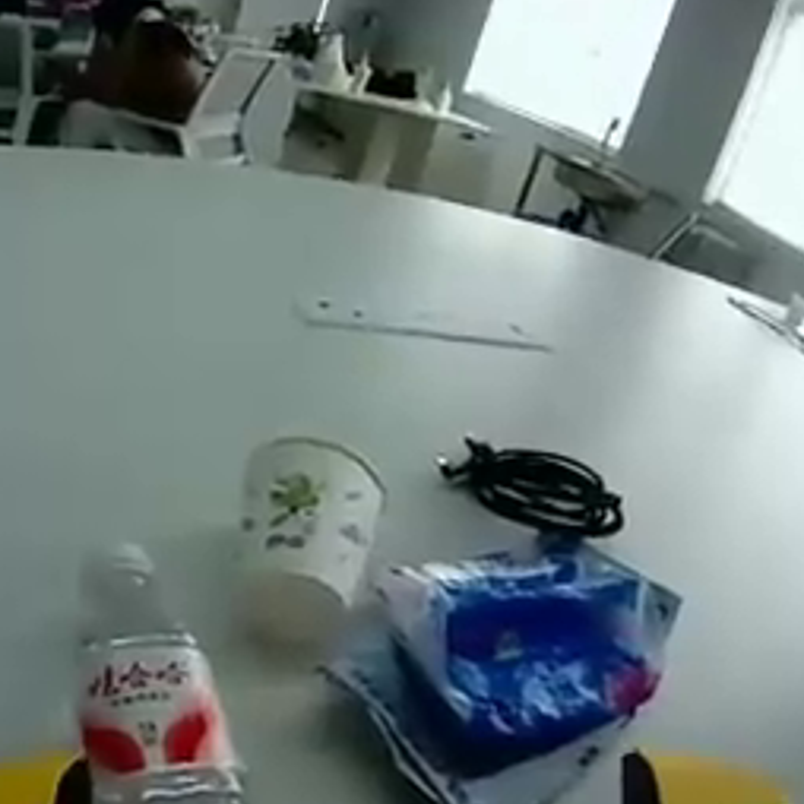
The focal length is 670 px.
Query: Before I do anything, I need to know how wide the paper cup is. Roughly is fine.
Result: Around 0.06 meters
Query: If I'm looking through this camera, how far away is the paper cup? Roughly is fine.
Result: Around 0.29 meters
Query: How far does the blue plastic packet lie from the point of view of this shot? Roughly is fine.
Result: Around 0.29 meters
